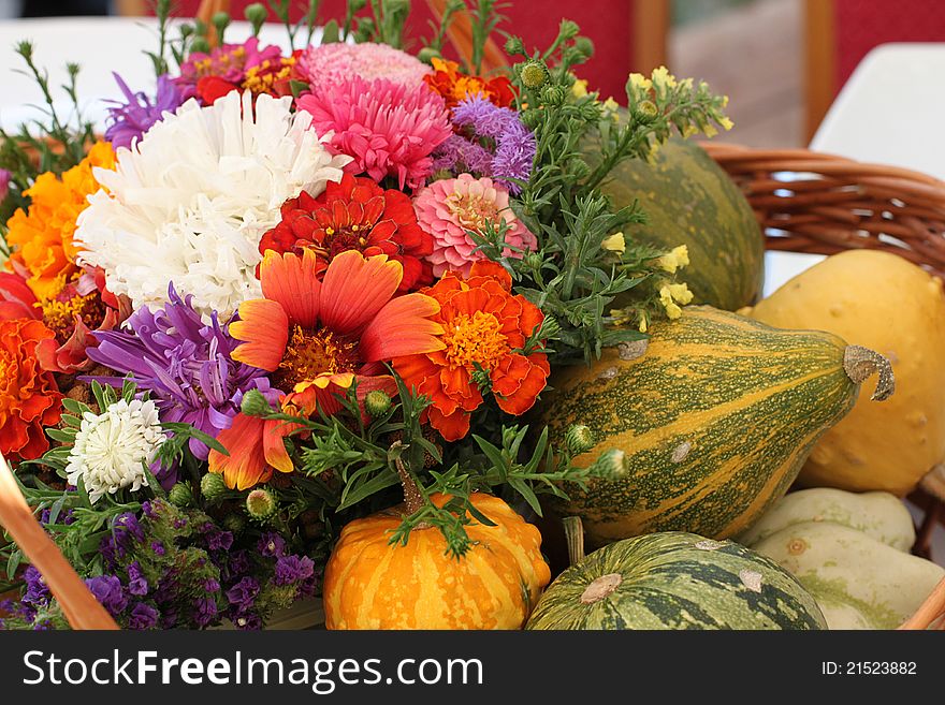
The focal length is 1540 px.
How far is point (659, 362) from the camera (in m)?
0.601
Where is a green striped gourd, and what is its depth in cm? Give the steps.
Location: (703, 420)
Edges: (552, 507), (877, 355)
Size in the image = √((877 − 552)² + (507 − 355)²) = 359 px
Real size ≈ 13.9 cm
Depth = focal length × real size / size in the image = 1540 × 13.9 / 359 = 59.6 cm
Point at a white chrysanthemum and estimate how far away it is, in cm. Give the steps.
Location: (202, 201)
Edges: (105, 276), (309, 117)
Size in the image = √((309 − 105)² + (276 − 117)²) = 259 px
Real size ≈ 9.7 cm
Depth = focal length × real size / size in the image = 1540 × 9.7 / 259 = 57.7 cm
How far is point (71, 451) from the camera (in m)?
0.540
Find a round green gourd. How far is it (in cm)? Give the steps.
Location: (675, 588)
Edges: (547, 590), (813, 599)
Size in the image = √((813 − 547)² + (599 − 590)²) = 266 px
Real size ≈ 9.3 cm
Depth = focal length × real size / size in the image = 1540 × 9.3 / 266 = 53.8 cm
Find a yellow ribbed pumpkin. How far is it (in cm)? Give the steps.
Location: (434, 573)
Edges: (324, 584), (548, 567)
Size in the image = √((548 − 324)² + (584 − 567)²) = 225 px
Real size ≈ 7.9 cm
Depth = focal length × real size / size in the image = 1540 × 7.9 / 225 = 54.1 cm
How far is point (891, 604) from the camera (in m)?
0.611
